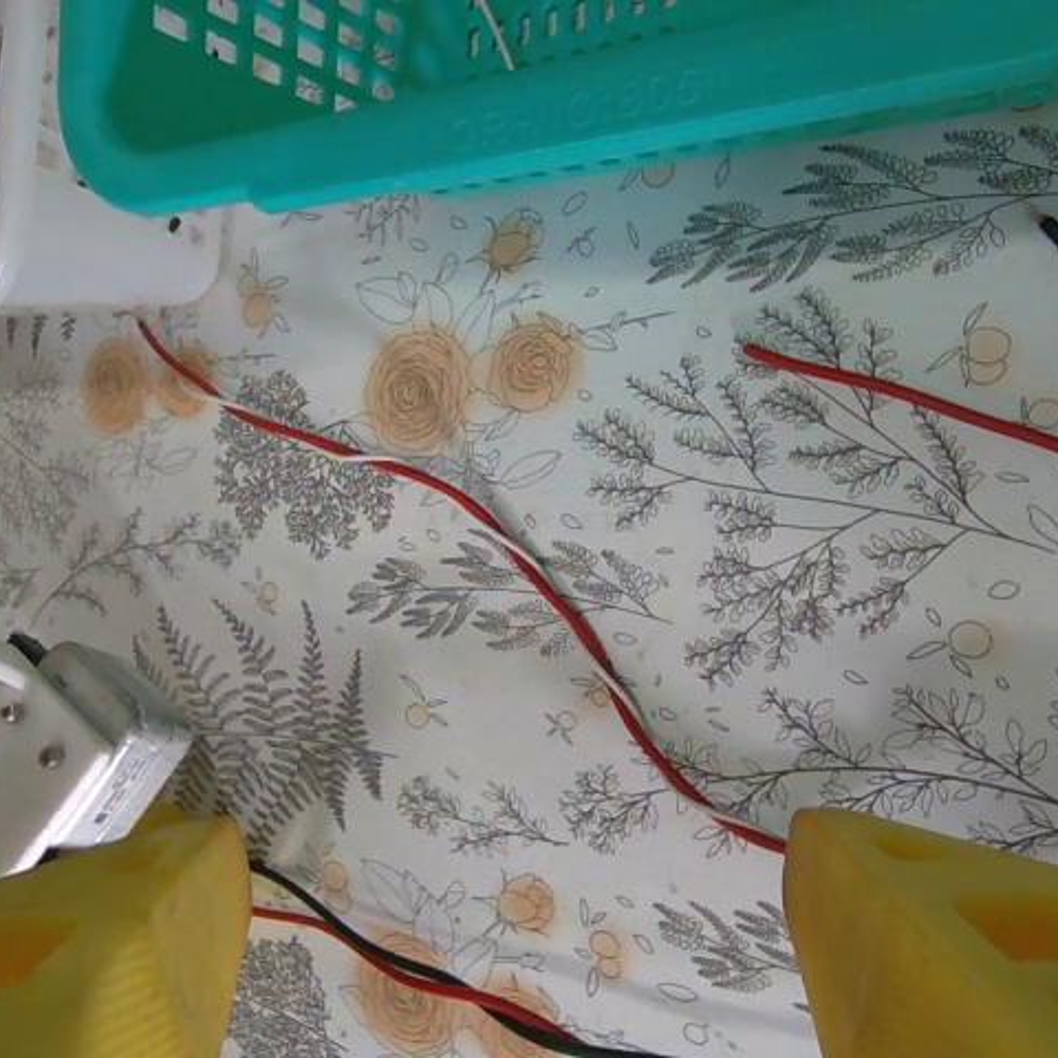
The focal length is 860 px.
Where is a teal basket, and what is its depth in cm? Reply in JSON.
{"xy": [276, 104], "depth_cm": 23.0}
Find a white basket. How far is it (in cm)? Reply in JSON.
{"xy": [56, 247], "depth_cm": 23.4}
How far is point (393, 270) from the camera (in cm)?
28.3
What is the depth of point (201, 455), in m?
0.323
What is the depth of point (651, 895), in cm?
23.9
